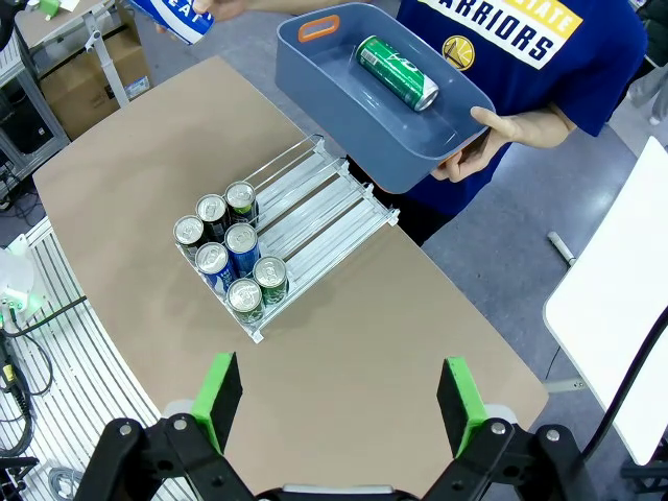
* **the surface at <33, 199> camera distance:** 158.1 centimeters
* **the blue-grey tub located at <344, 116> depth (from camera):** 45.7 centimeters
* **far object the surface at <10, 201> vs the surface at <73, 464>:** the surface at <10, 201>
* **measured distance the surface at <10, 201> to the blue-grey tub located at <344, 116>:** 210.7 centimeters
* **camera range to the surface at <121, 310>:** 64.4 centimeters
* **depth to the surface at <410, 341>:** 69.0 centimeters
